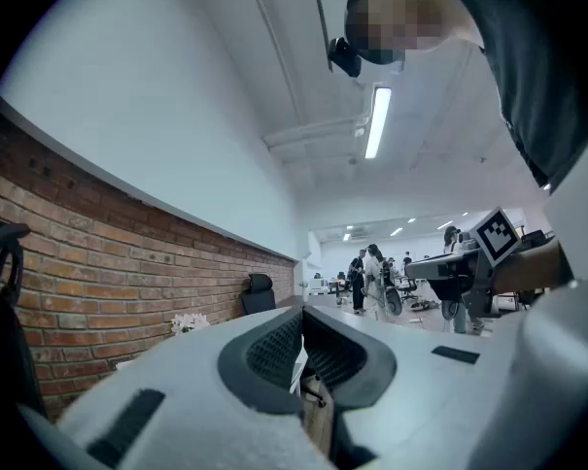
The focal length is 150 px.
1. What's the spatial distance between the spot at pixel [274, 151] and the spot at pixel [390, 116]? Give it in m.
1.94 m
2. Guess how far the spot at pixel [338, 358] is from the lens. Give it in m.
0.07 m
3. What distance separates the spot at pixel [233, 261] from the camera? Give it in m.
1.20 m
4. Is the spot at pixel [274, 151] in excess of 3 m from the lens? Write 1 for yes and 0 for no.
0
